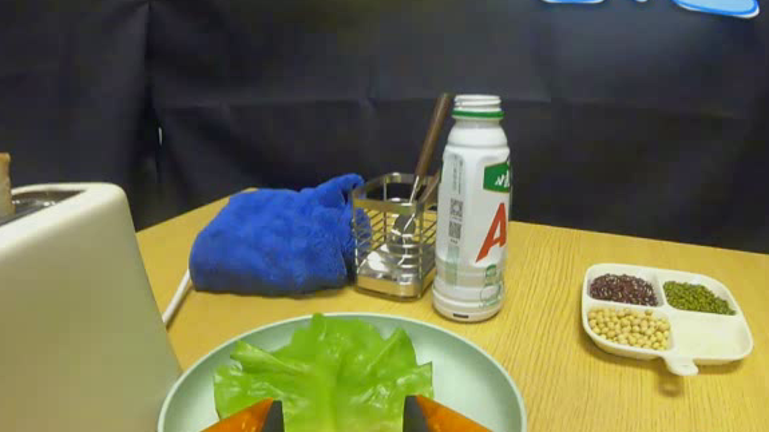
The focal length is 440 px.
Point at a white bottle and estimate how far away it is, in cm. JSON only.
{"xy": [476, 150], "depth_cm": 31.0}
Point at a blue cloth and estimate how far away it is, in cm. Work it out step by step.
Pixel: (274, 246)
Endpoints: (190, 257), (350, 229)
Span in pixels = sqrt((350 - 190)**2 + (257 - 229)**2) = 162 px
Physical span ~ 16.1 cm
Depth = focal length * physical span / span in pixels = 440 * 16.1 / 162 = 43.7 cm
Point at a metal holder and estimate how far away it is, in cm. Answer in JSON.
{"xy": [393, 224], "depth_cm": 40.3}
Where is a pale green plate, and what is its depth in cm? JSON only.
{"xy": [476, 391], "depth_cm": 24.0}
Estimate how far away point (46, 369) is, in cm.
15.0
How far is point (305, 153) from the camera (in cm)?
80.0
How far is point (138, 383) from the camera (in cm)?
20.6
